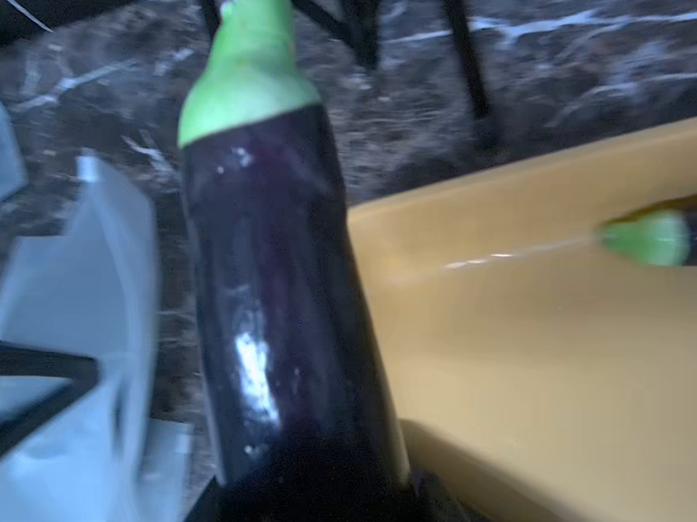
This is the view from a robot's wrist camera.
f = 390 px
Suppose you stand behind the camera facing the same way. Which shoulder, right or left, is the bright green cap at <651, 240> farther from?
left

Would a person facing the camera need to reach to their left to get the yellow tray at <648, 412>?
yes

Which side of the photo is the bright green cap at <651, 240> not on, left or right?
left

